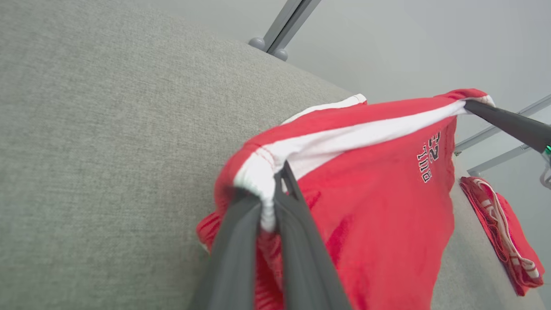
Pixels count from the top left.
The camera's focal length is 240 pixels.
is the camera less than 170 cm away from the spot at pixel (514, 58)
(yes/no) yes
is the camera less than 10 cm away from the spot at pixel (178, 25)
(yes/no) no
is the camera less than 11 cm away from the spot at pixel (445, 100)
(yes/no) no
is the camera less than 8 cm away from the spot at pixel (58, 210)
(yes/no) no
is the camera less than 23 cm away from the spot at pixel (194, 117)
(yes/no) yes
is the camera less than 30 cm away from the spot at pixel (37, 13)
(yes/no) yes
